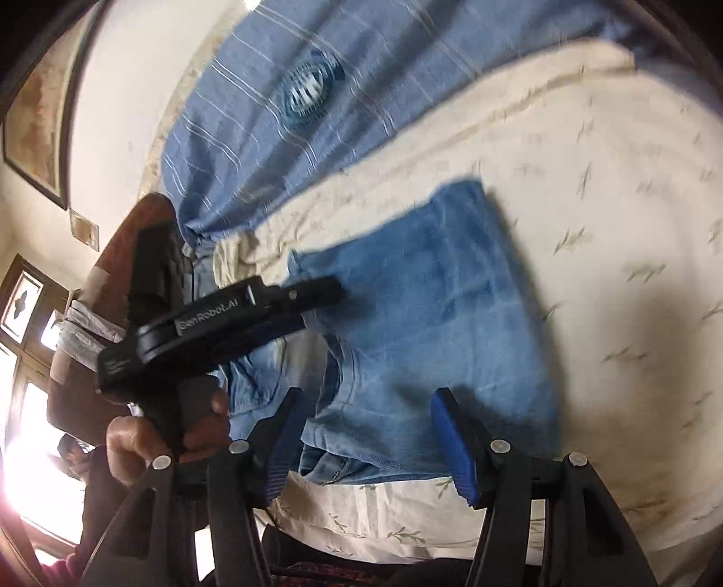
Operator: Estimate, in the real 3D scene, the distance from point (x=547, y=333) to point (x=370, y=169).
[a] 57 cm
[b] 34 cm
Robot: [b]
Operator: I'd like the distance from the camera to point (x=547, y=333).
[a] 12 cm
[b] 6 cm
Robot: [a]
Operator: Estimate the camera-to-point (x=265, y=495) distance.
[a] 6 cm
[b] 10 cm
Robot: [a]
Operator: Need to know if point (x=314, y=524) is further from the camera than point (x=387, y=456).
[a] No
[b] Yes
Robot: [b]
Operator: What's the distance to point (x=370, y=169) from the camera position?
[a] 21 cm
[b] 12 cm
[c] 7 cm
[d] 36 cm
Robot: [d]
